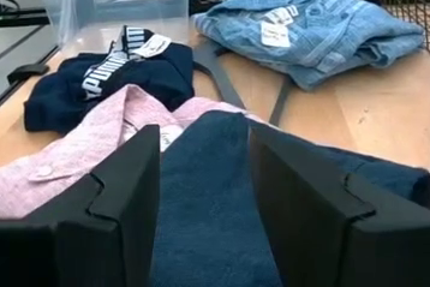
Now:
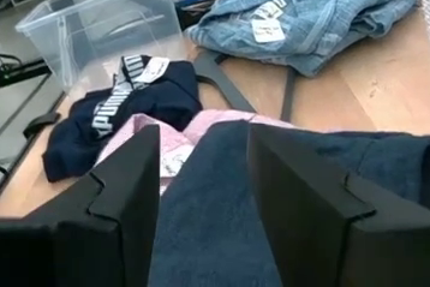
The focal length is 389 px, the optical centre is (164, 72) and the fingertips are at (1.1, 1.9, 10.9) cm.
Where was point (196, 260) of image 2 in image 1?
[173, 236]
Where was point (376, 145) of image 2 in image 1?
[367, 167]
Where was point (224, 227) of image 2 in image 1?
[204, 210]
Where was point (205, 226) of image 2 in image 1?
[186, 205]
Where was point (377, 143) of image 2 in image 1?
[368, 165]
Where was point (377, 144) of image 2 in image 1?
[369, 166]
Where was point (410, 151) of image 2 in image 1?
[401, 178]
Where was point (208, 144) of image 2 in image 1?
[199, 129]
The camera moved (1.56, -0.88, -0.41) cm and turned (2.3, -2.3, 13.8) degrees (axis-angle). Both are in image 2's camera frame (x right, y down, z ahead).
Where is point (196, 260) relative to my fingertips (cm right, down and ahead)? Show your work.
In image 1: (173, 236)
Lens distortion: small
Without the rotation = (173, 236) rotated by (-2.3, 2.3, -13.8) degrees = (230, 246)
Parallax in x = 230 - 196 = 34 px
Pixels from centre = 230 - 164 = 66 px
Depth = (focal length * move right - pixels from centre * move ahead) / parallax = (389 * 1.56 - 66 * (-0.41)) / 34 = (606.84 - (-27.06)) / 34 = 633.9 / 34 = 18.6 cm
Right of the camera = (x - centre x) * depth / focal length = (196 - 164) * 18.6 / 389 = 1.5 cm
Down from the camera = (y - centre y) * depth / focal length = (260 - 72) * 18.6 / 389 = 9.0 cm
From the fingertips = (right, down, depth) - fingertips = (1.5, 9.0, 18.6) - (1.1, 1.9, 10.9) = (0.4, 7.1, 7.7) cm
Would closing now pinch that exact spot? no
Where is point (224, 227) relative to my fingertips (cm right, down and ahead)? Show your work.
In image 1: (204, 210)
Lens distortion: small
Without the rotation = (204, 210) rotated by (-2.3, 2.3, -13.8) degrees = (255, 213)
Parallax in x = 255 - 224 = 31 px
Pixels from centre = 255 - 164 = 91 px
Depth = (focal length * move right - pixels from centre * move ahead) / parallax = (389 * 1.56 - 91 * (-0.41)) / 31 = (606.84 - (-37.31)) / 31 = 644.15 / 31 = 20.8 cm
Right of the camera = (x - centre x) * depth / focal length = (224 - 164) * 20.8 / 389 = 3.2 cm
Down from the camera = (y - centre y) * depth / focal length = (227 - 72) * 20.8 / 389 = 8.3 cm
From the fingertips = (right, down, depth) - fingertips = (3.2, 8.3, 20.8) - (1.1, 1.9, 10.9) = (2.1, 6.4, 9.9) cm
Would closing now pinch that exact spot? no
